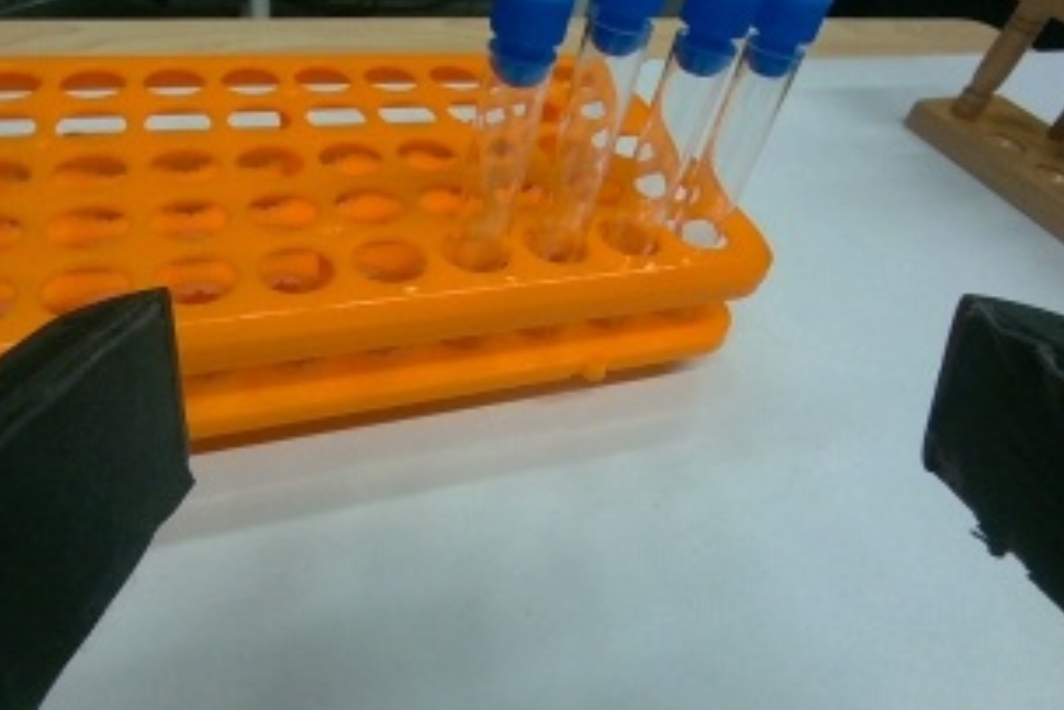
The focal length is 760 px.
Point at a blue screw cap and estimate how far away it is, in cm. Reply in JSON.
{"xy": [722, 1], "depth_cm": 16.1}
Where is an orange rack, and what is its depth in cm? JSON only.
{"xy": [1, 190], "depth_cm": 19.3}
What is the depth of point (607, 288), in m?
0.20
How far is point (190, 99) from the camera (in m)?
0.23
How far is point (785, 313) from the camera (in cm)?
27.4
